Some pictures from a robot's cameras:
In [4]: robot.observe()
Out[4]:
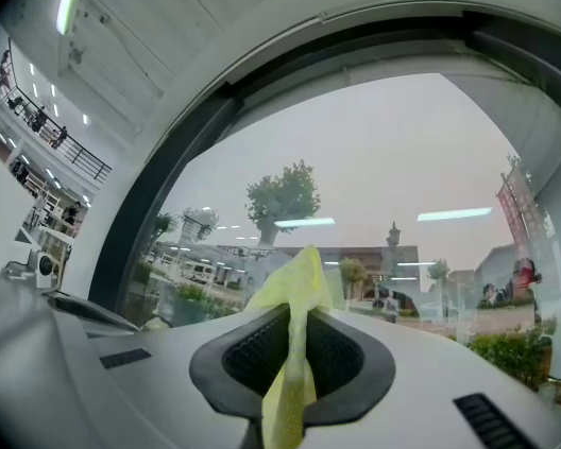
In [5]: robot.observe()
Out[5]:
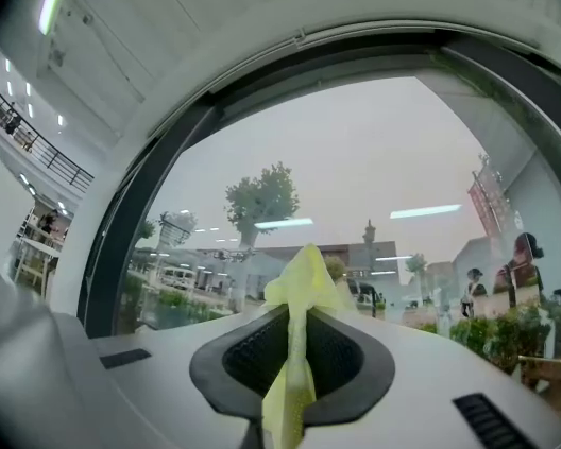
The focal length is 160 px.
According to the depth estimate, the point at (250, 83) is 93 cm from the camera.
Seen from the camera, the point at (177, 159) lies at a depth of 84 cm.
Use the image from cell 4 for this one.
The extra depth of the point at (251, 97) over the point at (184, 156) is 26 cm.
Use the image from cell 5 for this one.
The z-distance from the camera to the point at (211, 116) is 105 cm.
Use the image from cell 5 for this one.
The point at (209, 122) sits 103 cm from the camera.
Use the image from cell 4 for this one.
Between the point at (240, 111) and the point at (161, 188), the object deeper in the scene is the point at (240, 111).
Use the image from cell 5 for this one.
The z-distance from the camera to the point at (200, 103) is 96 cm.
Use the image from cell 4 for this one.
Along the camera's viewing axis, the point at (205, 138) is 87 cm out.
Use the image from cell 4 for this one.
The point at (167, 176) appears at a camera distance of 70 cm.
